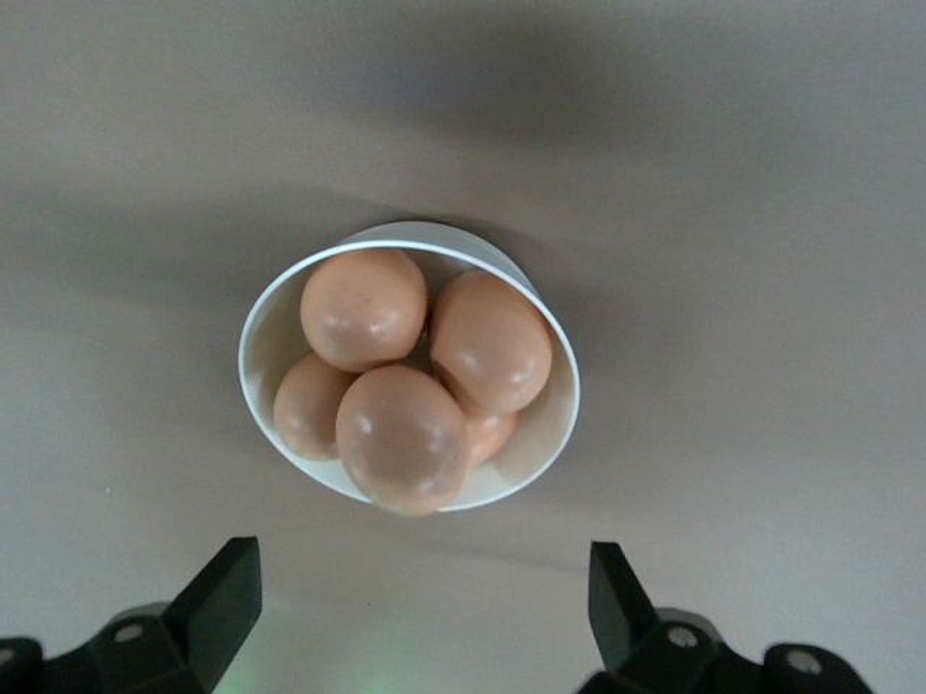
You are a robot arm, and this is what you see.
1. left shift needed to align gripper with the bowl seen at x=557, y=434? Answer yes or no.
no
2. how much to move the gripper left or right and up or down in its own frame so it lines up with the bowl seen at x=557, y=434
right 1.8 in / up 0.9 in
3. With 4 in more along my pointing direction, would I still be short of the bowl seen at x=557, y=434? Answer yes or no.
no
